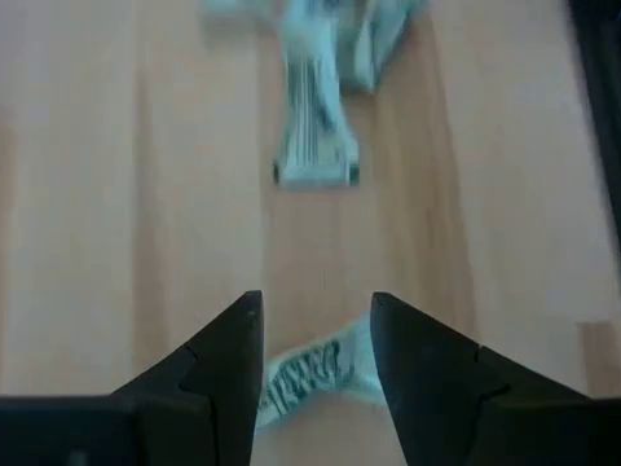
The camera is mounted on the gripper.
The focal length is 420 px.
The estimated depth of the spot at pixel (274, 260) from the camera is 14.9 centimetres.
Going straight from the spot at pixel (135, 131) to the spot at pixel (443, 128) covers 11.9 centimetres.
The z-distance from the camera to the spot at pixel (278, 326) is 14.5 centimetres.
